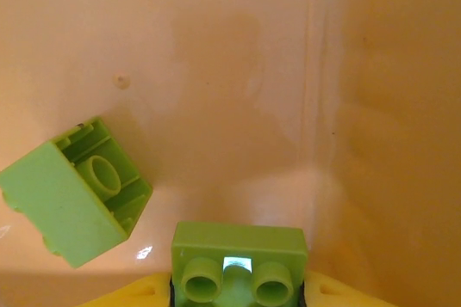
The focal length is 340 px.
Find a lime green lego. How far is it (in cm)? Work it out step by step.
Position in the image: (81, 190)
Edge pixels: (42, 144), (116, 245)
Apparent span = sqrt((116 - 42)^2 + (245 - 144)^2) = 125 px
True span: about 3.1 cm
Distance from the camera = focal length * true span / apparent span = 340 * 3.1 / 125 = 8.4 cm
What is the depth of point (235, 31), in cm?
10.1
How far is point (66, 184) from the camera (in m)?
0.08
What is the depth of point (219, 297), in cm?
8.2
